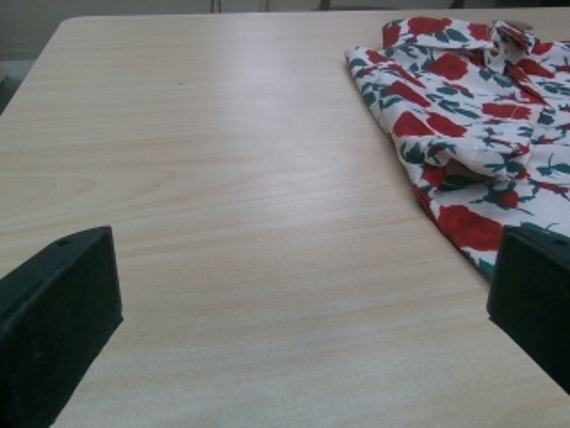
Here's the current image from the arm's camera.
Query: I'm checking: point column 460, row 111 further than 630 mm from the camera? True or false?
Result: False.
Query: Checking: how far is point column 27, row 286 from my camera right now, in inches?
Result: ~2.4 in.
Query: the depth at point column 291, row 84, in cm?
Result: ~31.9 cm.
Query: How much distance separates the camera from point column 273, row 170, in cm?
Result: ~22.3 cm.
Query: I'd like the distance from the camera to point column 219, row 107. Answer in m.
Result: ~0.280 m.
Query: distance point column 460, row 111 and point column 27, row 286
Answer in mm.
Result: ~296 mm.
